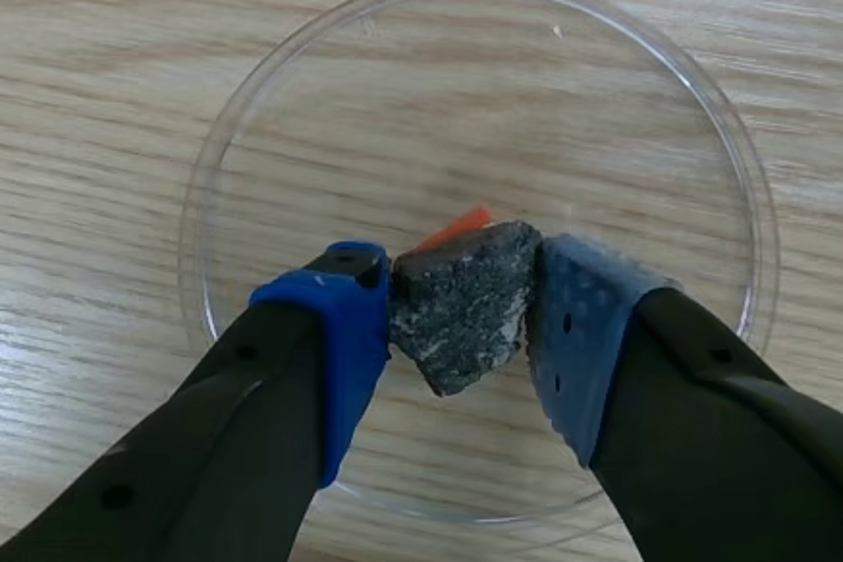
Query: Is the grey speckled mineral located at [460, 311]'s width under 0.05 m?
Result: yes
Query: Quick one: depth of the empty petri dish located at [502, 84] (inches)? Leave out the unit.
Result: 4.7
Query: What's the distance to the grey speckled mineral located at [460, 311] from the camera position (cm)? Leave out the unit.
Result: 13.1
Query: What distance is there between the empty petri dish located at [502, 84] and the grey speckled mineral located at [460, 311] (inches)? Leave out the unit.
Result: 1.5
